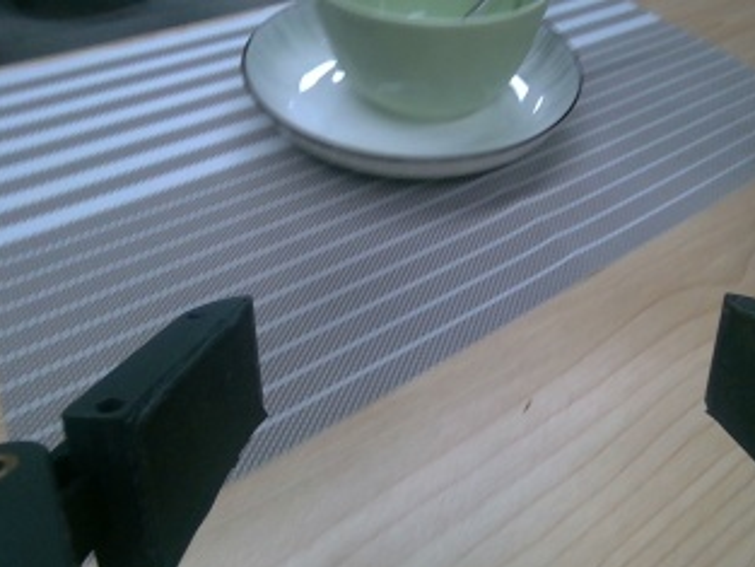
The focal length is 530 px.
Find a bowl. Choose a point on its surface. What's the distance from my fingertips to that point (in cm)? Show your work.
Where the fingertips would meet: pixel (472, 324), depth: about 11.4 cm
Bowl: pixel (428, 59), depth: about 23.1 cm
Ahead = object depth - fingertip depth = 23.1 - 11.4 = 11.7 cm
Right of the fingertips: about -0.9 cm
Down from the fingertips: about -11.0 cm
Distance = sqrt(ahead^2 + right^2 + down^2) = sqrt(11.7^2 + (-0.9)^2 + (-11.0)^2) = 16.1 cm
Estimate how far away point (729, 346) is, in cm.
8.9
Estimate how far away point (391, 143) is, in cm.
27.3
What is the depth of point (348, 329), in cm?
21.0
